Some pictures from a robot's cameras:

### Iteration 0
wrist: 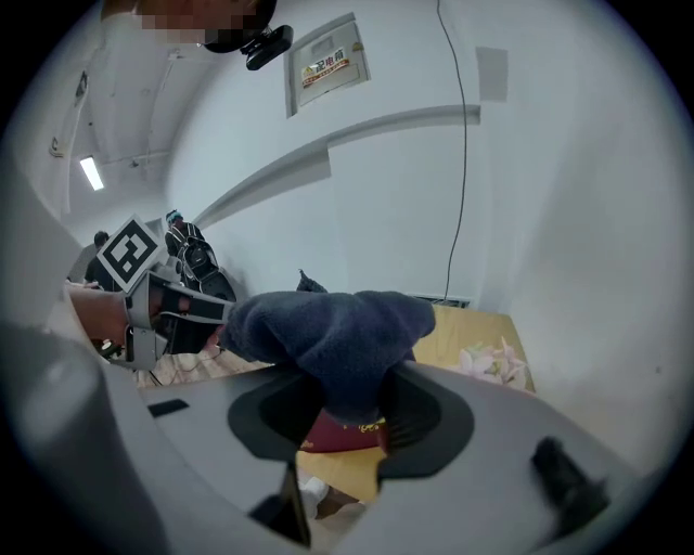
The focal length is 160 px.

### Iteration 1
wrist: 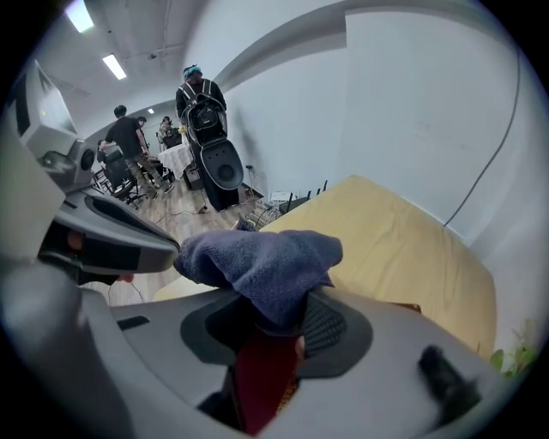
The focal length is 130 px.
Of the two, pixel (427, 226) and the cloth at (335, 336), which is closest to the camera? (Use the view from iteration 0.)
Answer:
the cloth at (335, 336)
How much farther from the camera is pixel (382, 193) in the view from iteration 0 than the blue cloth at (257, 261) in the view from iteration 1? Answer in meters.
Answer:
0.572 m
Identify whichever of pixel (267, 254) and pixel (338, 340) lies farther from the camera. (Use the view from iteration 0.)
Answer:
pixel (267, 254)
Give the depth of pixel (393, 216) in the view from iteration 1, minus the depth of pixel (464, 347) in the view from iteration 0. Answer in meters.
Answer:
-0.147 m
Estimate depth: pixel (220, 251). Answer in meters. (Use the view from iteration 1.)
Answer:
0.084 m
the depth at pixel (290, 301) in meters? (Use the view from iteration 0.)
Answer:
0.091 m
